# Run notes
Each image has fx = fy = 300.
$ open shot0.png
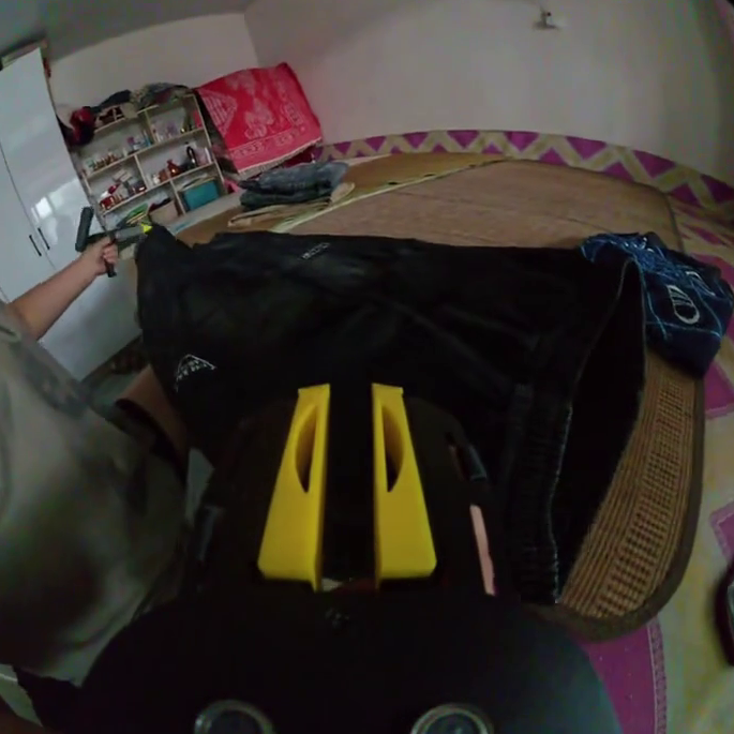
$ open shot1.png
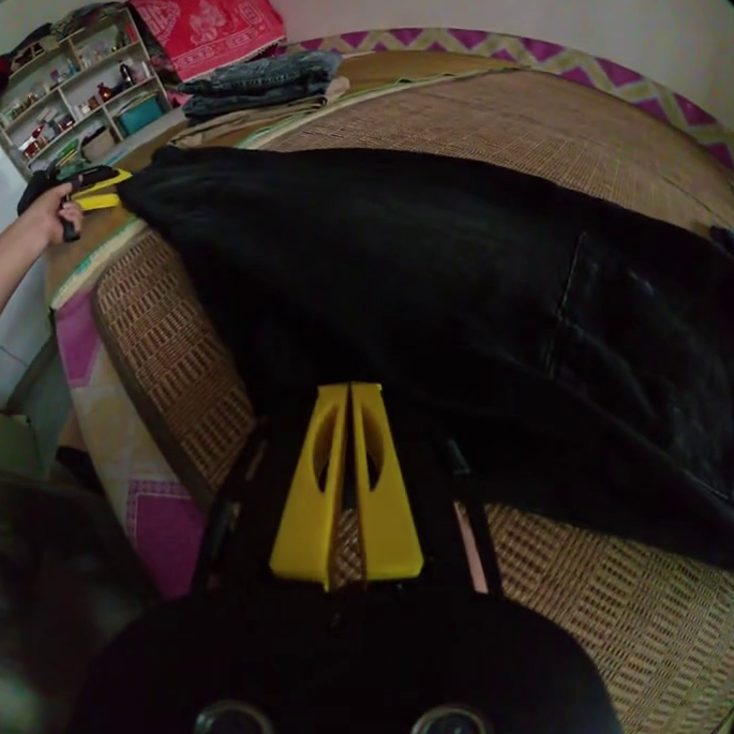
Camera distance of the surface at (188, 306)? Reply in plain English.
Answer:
Its depth is about 26.1 cm.
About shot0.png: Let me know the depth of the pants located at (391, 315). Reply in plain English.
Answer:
The depth is 35.8 cm.
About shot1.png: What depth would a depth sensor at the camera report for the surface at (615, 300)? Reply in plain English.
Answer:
Looks like 17.5 cm.
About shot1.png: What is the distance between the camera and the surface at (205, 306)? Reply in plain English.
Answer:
25.3 cm, roughly.
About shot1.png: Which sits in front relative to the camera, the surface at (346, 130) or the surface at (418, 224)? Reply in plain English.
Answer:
The nearer one is the surface at (418, 224).
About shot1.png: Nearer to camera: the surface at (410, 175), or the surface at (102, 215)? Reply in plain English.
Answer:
The surface at (410, 175) is in front.
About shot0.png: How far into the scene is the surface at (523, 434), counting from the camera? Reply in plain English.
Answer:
21.4 cm from the camera.
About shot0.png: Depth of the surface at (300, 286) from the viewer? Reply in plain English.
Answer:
About 47.2 cm from the camera.
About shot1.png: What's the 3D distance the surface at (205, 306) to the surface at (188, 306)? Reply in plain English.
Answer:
2.6 cm
